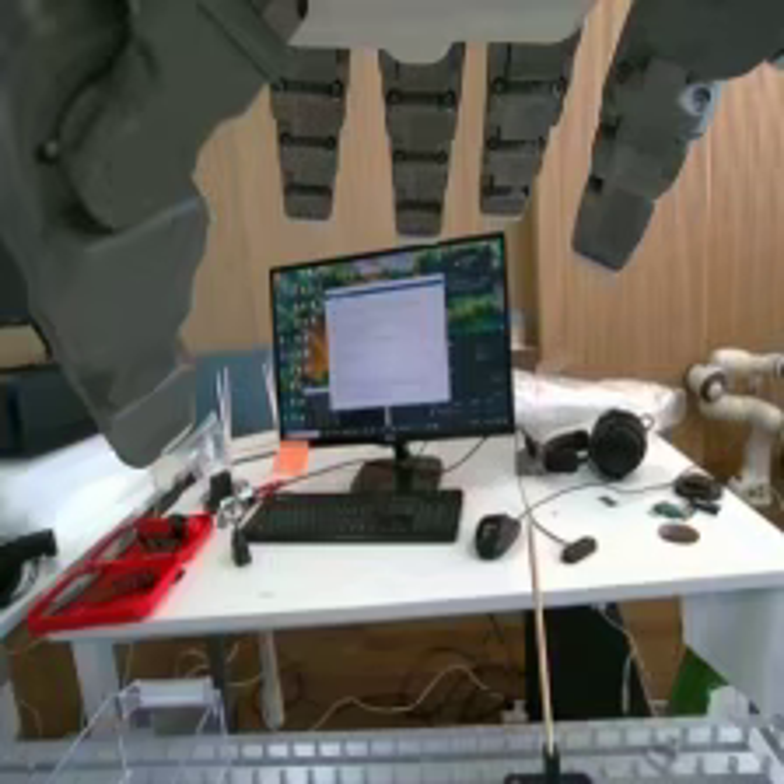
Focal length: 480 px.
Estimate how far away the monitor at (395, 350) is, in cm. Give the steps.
True span ≈ 52.3 cm
Edges: (278, 360), (505, 341)
Apparent span = √((505 − 278)² + (360 − 341)²) = 228 px
Depth = focal length × true span / apparent span = 480 × 52.3 / 228 = 110.1 cm
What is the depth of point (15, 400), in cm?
103.5
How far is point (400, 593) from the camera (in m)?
0.75
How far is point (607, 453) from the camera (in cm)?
97.1
